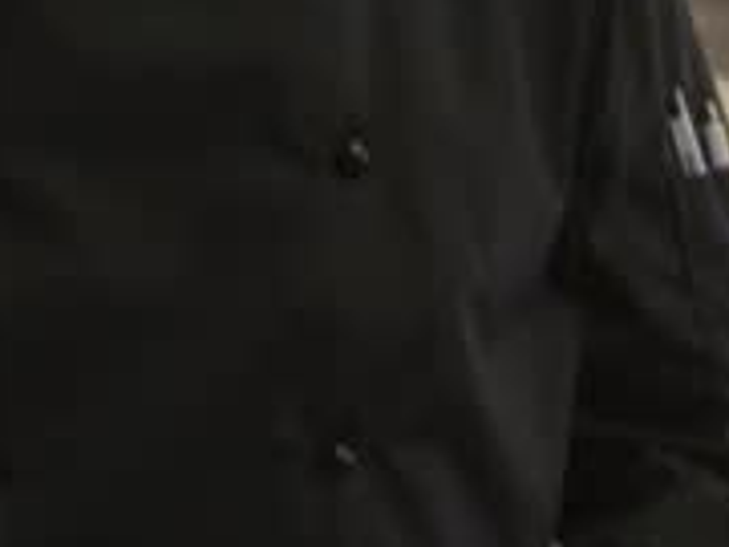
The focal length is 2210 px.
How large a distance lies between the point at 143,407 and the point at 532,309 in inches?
9.5

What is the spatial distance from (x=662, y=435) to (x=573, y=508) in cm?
8

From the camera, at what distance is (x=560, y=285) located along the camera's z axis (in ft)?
4.24

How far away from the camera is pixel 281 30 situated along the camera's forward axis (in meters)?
1.22

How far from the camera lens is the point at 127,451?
3.75 feet

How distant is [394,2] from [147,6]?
140 millimetres

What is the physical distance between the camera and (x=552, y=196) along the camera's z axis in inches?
49.3

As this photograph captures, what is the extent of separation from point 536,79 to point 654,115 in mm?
74

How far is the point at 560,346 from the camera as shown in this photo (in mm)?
1279

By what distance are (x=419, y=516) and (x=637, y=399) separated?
17 cm

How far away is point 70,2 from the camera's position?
1.19 metres

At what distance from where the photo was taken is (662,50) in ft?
4.26

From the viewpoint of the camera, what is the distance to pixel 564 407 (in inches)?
50.3

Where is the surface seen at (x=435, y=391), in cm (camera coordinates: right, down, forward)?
(4, 6, 120)

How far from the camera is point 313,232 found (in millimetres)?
1185

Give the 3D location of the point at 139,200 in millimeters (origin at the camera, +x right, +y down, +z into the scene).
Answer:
(-119, -39, 1175)

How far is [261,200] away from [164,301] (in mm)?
77

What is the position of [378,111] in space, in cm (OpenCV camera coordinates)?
(1, -9, 122)
